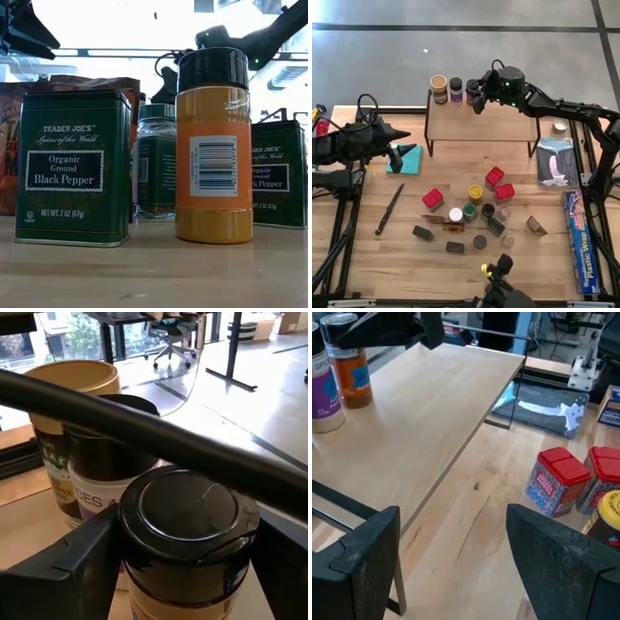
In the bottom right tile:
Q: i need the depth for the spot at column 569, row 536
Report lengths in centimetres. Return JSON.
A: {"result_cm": 7.9}
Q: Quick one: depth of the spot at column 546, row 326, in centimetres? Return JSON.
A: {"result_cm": 296.8}
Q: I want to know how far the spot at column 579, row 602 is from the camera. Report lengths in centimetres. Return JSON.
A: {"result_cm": 6.7}
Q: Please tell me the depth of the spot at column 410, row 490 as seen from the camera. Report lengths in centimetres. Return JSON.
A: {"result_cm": 25.6}
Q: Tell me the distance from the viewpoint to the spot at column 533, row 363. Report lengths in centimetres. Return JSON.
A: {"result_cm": 79.5}
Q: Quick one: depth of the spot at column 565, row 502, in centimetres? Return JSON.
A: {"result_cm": 41.0}
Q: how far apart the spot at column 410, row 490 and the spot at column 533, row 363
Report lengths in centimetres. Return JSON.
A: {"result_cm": 66.1}
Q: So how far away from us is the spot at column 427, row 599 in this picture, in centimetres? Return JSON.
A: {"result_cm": 32.7}
